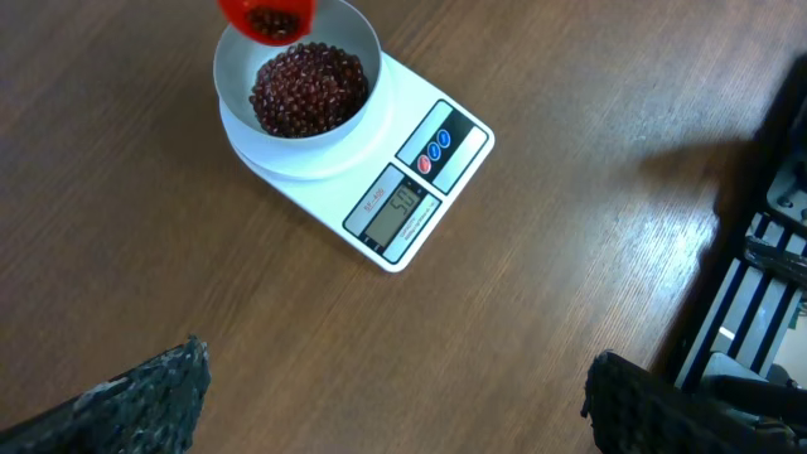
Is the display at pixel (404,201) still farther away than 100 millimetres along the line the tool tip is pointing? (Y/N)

Y

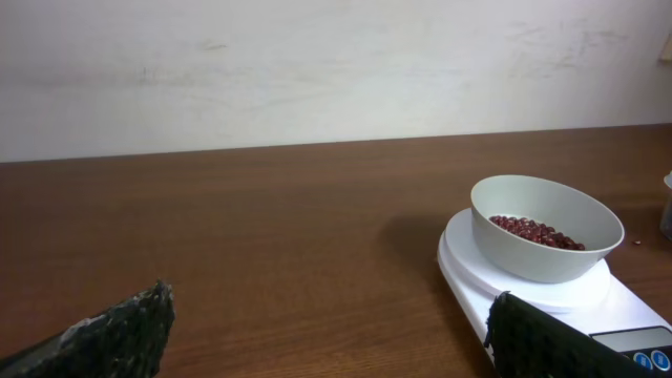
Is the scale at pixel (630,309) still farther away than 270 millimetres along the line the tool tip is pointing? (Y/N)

N

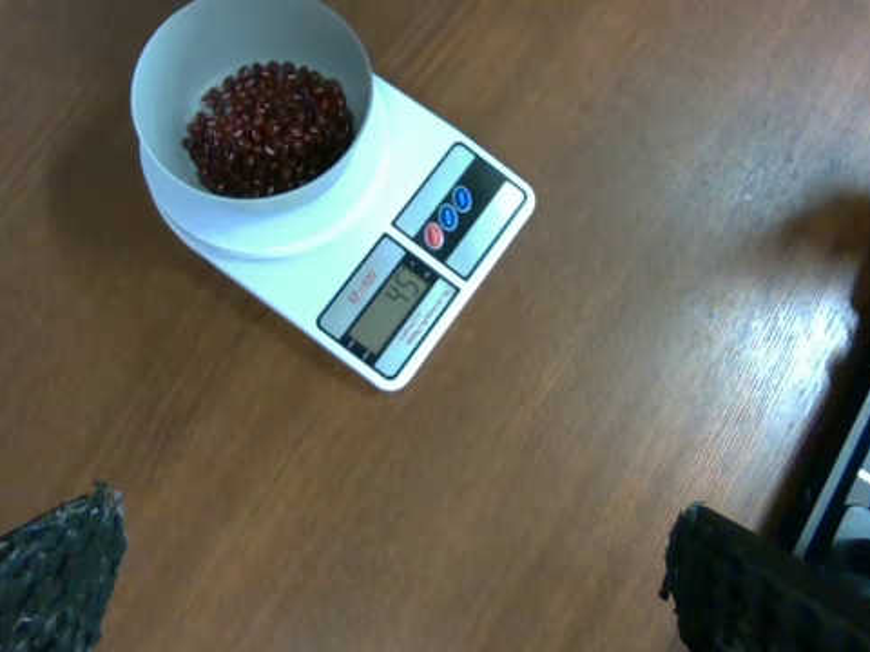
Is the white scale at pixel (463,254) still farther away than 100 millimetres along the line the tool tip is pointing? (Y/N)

Y

